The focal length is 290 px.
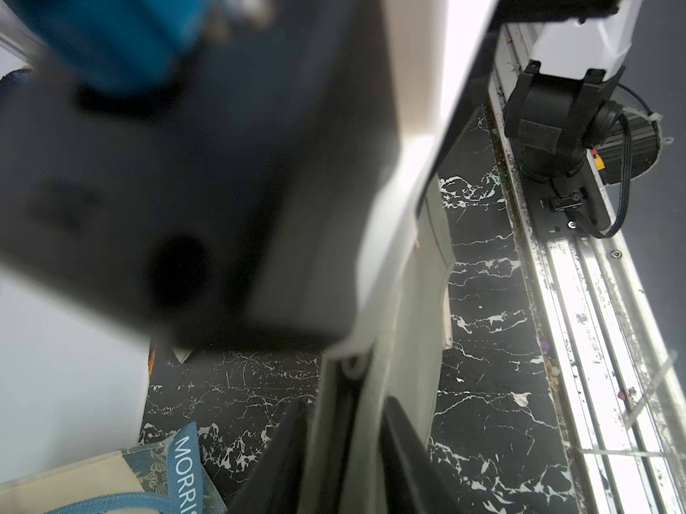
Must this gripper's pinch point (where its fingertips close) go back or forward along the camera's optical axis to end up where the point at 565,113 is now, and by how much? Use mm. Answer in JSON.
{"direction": "forward", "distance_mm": 153}

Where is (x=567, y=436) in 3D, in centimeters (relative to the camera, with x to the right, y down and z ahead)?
(22.9, 17.1, 29.4)

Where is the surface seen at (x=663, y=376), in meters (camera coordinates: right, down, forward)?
(0.306, 0.107, 0.273)

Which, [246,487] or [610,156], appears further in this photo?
[610,156]

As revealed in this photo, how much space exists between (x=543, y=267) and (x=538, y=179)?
106mm

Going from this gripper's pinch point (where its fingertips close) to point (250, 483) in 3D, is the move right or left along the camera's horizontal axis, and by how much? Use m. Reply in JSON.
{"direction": "left", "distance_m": 0.020}

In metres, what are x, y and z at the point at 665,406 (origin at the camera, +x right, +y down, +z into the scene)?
(0.301, 0.131, 0.268)

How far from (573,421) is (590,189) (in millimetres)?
242

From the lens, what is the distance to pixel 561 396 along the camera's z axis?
11.99 inches

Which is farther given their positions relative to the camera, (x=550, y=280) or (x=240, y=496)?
(x=550, y=280)

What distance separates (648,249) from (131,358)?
0.847 m

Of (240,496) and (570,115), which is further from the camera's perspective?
(570,115)

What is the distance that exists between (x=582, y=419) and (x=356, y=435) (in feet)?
1.125

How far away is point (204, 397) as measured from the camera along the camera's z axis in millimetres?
519

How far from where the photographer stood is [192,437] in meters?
0.385

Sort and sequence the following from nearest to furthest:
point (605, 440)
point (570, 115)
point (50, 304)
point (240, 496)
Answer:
point (240, 496)
point (570, 115)
point (605, 440)
point (50, 304)

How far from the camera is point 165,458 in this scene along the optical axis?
356 mm

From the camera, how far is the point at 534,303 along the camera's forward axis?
13.23 inches

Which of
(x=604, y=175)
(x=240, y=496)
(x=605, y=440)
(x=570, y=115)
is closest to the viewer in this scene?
(x=240, y=496)

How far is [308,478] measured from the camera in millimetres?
65

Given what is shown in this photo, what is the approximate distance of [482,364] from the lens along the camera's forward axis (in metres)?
0.343

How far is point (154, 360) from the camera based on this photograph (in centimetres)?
60.9

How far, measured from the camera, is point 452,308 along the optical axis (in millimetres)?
374

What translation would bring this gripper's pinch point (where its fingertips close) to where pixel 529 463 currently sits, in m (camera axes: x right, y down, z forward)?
(0.193, 0.153, 0.204)

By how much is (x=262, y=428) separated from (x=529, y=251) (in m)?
0.447

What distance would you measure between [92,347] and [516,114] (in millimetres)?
756

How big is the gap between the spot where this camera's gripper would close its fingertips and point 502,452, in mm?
314
